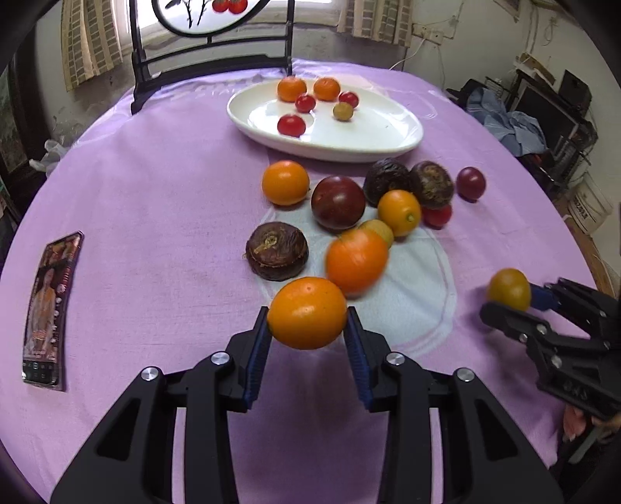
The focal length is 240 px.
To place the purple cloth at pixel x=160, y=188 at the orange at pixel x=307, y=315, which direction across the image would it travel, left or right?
Right
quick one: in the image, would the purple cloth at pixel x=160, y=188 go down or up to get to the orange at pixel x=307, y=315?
Down
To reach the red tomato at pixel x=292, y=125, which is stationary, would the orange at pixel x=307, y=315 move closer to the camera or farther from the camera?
Farther
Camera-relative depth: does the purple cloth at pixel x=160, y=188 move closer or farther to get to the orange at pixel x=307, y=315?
Closer
